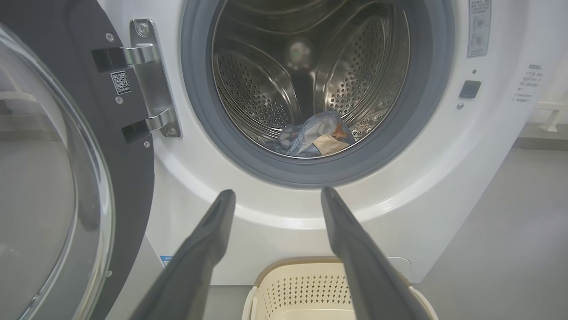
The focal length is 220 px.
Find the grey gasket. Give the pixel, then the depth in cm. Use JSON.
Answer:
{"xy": [310, 175], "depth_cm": 36.2}

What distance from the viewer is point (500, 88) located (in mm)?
264

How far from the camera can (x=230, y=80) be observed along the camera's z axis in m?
0.62

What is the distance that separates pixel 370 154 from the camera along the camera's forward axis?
34.4 cm

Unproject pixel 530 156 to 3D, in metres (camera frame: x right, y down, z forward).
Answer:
(1.311, -0.087, 1.101)

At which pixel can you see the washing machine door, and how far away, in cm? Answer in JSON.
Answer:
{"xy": [53, 178], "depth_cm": 16.1}

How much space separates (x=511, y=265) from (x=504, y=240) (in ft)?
0.33

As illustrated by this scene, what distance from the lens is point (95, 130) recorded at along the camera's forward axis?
0.20 meters

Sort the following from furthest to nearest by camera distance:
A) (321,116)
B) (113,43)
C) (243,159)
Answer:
(321,116), (243,159), (113,43)

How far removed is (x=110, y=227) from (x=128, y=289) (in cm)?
52.5

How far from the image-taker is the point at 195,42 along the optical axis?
0.814 feet

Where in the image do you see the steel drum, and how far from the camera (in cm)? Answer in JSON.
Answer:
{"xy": [266, 89], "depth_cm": 62.6}

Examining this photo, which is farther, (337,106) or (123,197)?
(337,106)

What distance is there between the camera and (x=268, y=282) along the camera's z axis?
1.410 ft

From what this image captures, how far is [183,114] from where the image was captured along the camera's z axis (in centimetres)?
29.7

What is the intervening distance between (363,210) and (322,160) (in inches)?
4.54

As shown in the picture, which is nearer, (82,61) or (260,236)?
(82,61)

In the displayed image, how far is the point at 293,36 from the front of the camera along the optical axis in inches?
21.71

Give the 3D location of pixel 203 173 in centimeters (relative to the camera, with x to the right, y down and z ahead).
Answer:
(-13.4, 0.3, 34.8)

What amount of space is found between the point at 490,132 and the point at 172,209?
50.1cm
